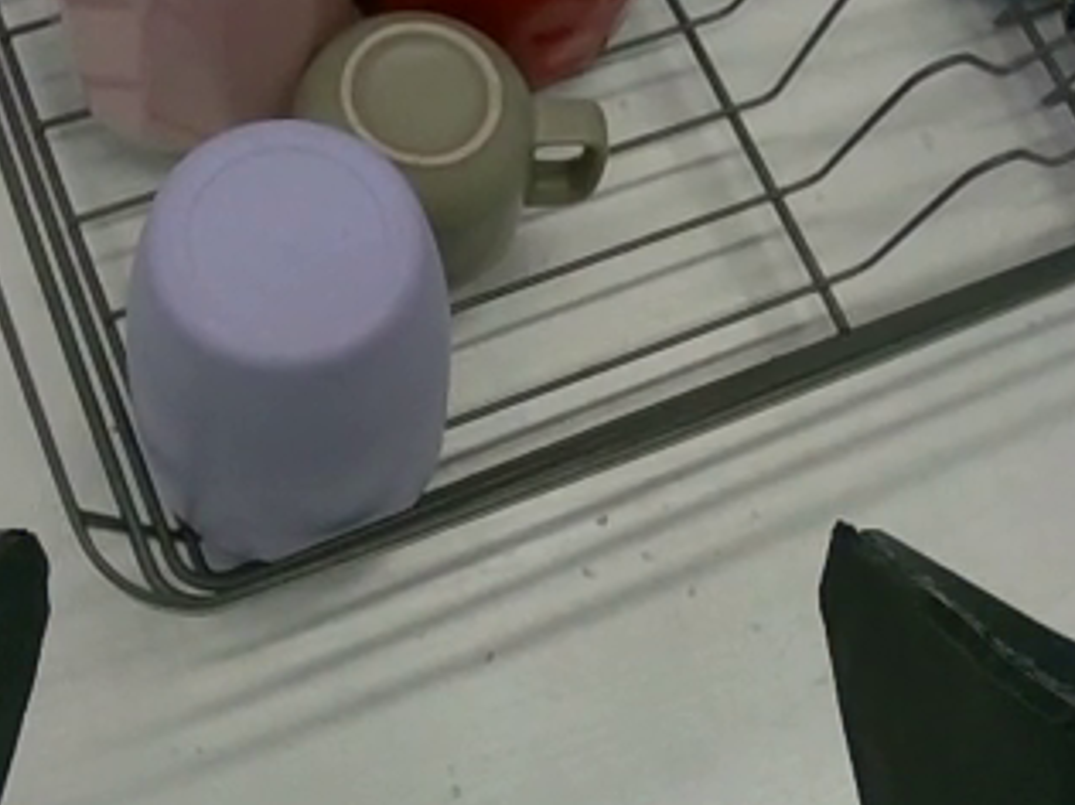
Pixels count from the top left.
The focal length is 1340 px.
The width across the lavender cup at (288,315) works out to 6.5 cm.
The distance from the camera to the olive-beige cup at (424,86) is 32.5 cm.
